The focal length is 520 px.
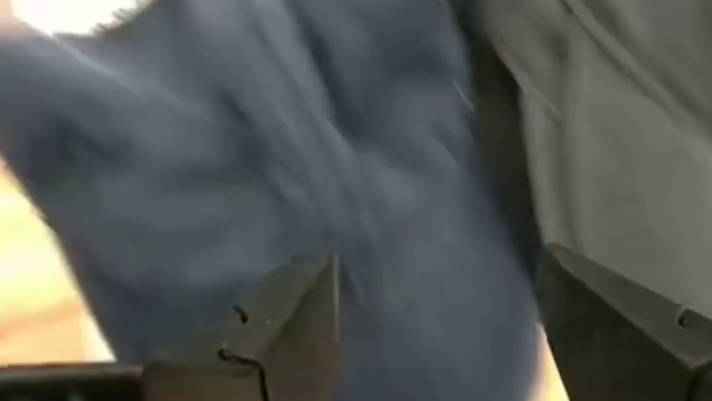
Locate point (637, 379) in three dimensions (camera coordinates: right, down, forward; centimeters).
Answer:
(3.8, 2.4, 6.8)

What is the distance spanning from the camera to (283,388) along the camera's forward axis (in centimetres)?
6.9

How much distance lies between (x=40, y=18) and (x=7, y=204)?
0.524 feet

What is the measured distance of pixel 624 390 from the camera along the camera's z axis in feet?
0.235

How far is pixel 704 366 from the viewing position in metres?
0.057

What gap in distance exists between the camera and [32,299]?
35.4 cm

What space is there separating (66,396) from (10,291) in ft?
1.234

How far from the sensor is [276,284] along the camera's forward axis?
0.280 ft

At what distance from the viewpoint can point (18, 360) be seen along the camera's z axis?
13.43 inches

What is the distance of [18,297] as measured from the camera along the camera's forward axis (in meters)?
0.352

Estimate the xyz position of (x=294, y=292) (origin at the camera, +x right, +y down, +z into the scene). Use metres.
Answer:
(-0.009, 0.014, 0.083)

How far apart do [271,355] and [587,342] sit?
0.050 m

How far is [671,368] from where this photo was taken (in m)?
0.060

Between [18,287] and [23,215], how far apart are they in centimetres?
4.9

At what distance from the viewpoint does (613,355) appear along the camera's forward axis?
7.4cm

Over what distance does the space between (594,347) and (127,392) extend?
68 mm

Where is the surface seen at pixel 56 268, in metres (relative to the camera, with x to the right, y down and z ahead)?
(-0.198, 0.045, 0.362)
